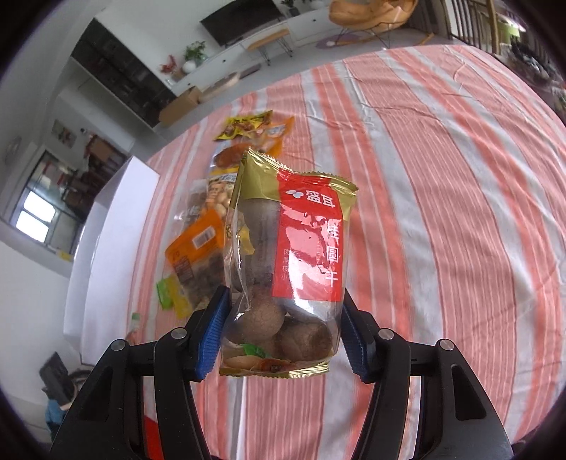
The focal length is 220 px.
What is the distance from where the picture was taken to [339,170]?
0.239 metres

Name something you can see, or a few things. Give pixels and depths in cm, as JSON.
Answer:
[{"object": "longan bag", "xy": [290, 248], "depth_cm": 8.9}]

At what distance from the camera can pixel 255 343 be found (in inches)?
3.36

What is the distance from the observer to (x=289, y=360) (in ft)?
0.275

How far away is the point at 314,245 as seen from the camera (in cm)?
9.1

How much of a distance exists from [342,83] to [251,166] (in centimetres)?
34.2

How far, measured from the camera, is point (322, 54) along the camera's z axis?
151.1 centimetres

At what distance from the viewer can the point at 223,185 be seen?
26.5 centimetres

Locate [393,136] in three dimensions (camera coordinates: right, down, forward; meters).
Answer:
(0.139, -0.120, 0.223)

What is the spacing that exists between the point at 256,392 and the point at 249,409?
2.3 centimetres

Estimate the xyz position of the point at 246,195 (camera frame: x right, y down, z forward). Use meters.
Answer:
(-0.016, -0.017, 0.098)

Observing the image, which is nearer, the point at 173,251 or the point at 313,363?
the point at 313,363

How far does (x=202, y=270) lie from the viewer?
0.721ft

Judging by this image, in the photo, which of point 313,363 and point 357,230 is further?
point 357,230

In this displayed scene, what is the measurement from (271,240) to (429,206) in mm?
171

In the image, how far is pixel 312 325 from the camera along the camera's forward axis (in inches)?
3.38

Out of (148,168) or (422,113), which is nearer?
(422,113)

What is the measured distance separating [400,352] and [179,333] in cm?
8.4
